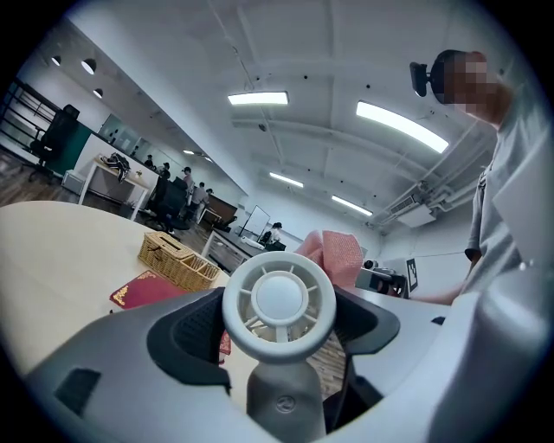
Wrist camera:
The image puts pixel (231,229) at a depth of 509 cm.
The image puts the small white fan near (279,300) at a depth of 8 cm.
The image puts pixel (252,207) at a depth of 535 cm.
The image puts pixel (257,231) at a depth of 485 cm.
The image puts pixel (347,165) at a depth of 288 cm.
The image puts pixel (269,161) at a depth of 440 cm.
